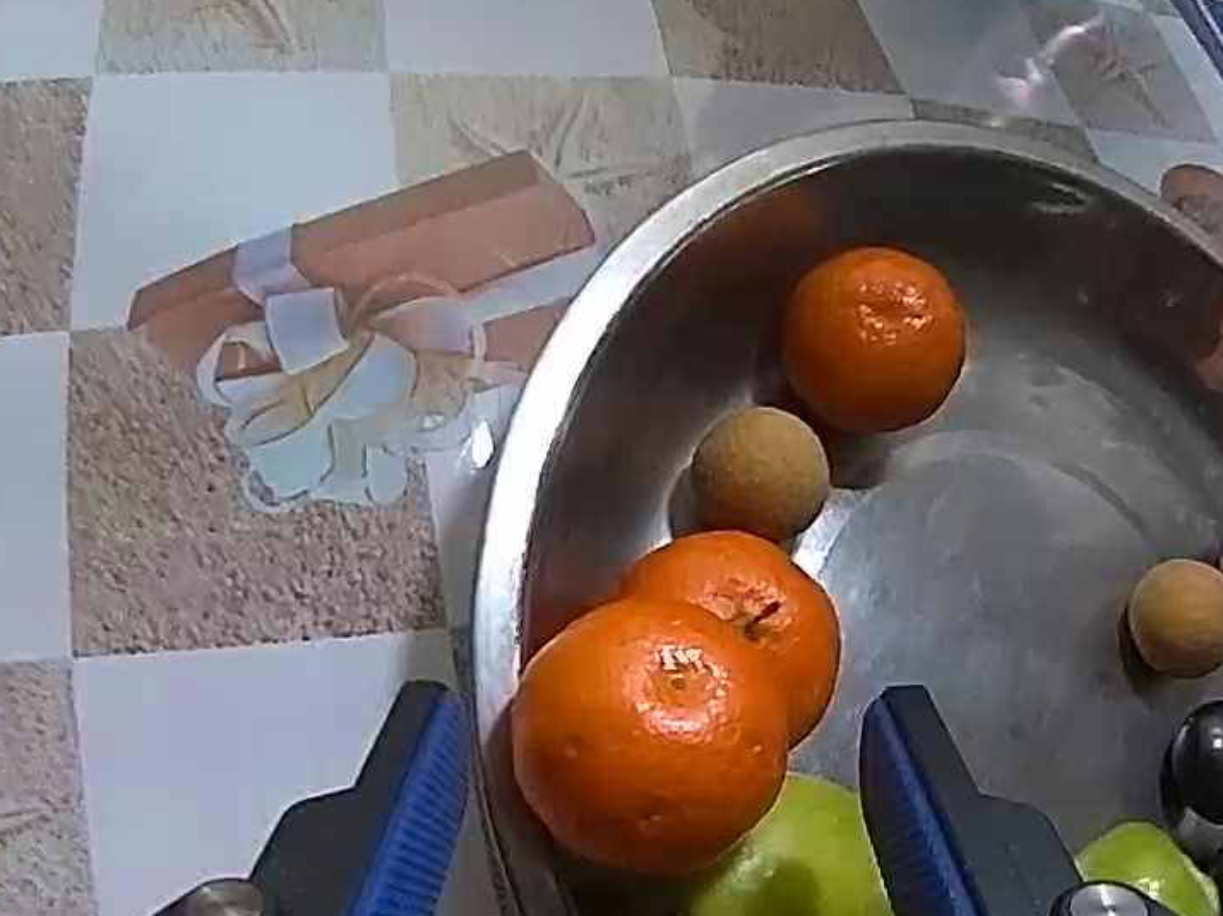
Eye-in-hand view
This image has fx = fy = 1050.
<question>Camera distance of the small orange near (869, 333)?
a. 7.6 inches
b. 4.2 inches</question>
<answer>a.</answer>
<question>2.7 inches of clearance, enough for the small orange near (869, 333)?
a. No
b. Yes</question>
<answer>b.</answer>
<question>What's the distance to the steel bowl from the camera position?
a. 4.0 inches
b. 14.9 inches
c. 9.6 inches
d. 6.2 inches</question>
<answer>c.</answer>
